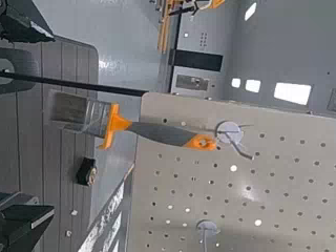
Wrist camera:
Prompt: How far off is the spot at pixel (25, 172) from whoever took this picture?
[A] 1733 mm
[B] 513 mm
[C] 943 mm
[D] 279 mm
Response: B

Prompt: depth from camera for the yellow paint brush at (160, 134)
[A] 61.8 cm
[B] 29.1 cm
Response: B

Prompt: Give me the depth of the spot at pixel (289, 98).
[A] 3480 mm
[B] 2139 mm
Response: A

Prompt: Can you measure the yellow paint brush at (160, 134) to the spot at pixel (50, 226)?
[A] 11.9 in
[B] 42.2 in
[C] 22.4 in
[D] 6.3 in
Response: C

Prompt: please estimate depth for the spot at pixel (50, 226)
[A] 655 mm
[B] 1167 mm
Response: A

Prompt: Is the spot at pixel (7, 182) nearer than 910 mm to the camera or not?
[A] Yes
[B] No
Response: A

